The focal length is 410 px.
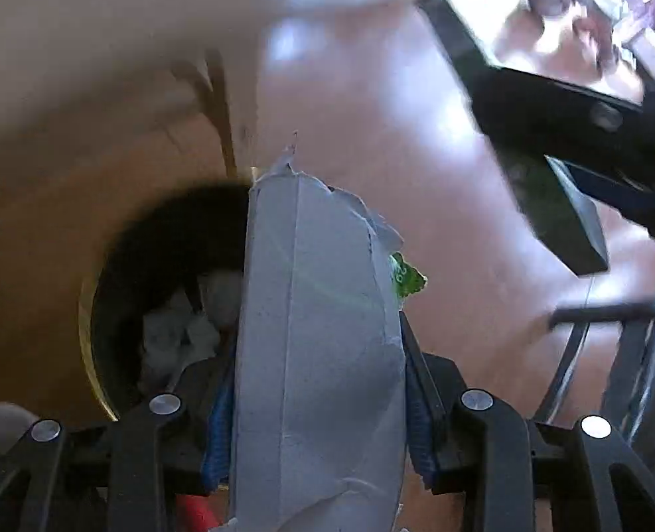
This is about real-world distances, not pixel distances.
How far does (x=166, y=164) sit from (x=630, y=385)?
766 millimetres

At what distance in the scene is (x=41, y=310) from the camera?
0.44 m

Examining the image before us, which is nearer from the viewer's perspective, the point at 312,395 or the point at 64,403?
the point at 312,395

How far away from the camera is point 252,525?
0.252ft

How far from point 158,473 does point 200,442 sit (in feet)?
0.04

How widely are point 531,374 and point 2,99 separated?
0.92 meters

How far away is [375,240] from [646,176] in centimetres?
7.4

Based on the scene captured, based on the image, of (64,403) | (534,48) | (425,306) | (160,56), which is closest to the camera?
(160,56)

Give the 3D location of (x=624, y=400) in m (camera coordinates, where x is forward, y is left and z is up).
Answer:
(0.442, -0.417, -0.203)

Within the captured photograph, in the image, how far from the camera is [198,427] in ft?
0.24

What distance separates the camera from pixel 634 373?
0.46 meters

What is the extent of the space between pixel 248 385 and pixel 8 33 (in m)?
0.14

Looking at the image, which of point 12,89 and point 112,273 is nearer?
point 12,89

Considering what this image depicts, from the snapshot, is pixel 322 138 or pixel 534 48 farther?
pixel 534 48

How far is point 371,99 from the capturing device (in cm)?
89.9

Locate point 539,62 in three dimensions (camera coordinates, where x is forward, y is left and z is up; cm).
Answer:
(139.9, -91.0, 83.2)

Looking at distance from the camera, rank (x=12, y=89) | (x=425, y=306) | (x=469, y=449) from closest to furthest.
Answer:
(x=469, y=449) → (x=12, y=89) → (x=425, y=306)

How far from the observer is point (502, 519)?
1.93 inches

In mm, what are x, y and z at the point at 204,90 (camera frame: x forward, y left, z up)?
(351, 118, 166)

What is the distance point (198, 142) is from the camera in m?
0.61

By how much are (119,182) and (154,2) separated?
18.83 inches

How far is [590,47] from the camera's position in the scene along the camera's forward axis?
1.79m

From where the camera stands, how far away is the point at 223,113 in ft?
1.15
